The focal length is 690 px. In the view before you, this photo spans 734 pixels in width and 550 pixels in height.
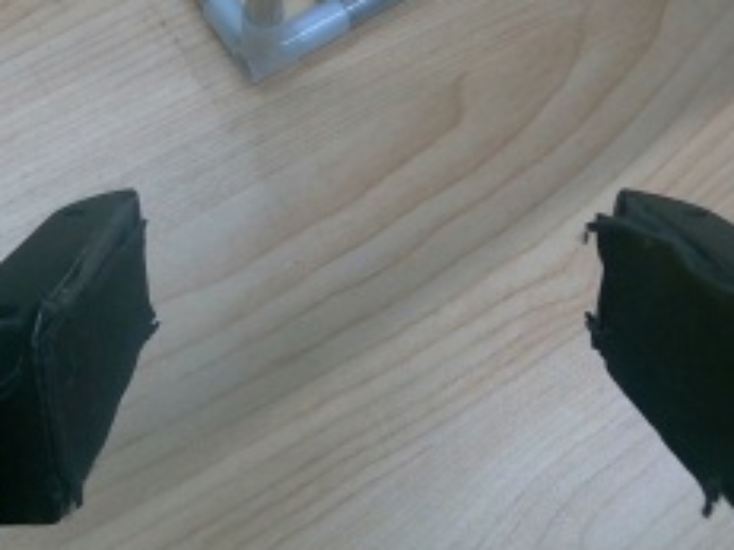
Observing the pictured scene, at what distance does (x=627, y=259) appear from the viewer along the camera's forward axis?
3.91 inches

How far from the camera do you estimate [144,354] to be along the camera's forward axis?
175 mm

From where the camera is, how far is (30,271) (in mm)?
80

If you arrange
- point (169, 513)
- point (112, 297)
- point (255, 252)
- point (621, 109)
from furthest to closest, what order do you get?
point (621, 109) > point (255, 252) > point (169, 513) > point (112, 297)

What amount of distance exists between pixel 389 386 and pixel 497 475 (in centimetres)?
3.6

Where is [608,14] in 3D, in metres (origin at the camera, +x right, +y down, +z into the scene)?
(0.080, -0.087, 0.231)

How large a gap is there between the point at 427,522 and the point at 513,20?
15.6cm

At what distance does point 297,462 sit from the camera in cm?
17.4

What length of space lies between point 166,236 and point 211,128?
35 mm

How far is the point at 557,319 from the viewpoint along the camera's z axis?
0.197 meters

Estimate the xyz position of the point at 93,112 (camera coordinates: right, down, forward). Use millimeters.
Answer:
(-78, -46, 190)

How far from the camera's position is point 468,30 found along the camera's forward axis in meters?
0.219

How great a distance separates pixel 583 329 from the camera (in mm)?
198

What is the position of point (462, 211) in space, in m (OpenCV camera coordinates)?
(0.027, -0.019, 0.201)

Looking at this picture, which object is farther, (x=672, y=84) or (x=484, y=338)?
(x=672, y=84)

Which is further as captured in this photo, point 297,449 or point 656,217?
point 297,449

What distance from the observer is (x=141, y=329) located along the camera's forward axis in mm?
100

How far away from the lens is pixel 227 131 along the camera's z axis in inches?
7.69

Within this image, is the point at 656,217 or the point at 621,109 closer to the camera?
the point at 656,217

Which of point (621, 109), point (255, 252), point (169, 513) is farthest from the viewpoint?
point (621, 109)

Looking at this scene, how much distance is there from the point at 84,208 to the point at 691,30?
216 mm

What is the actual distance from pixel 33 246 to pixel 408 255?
121 mm

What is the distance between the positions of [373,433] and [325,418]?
13mm
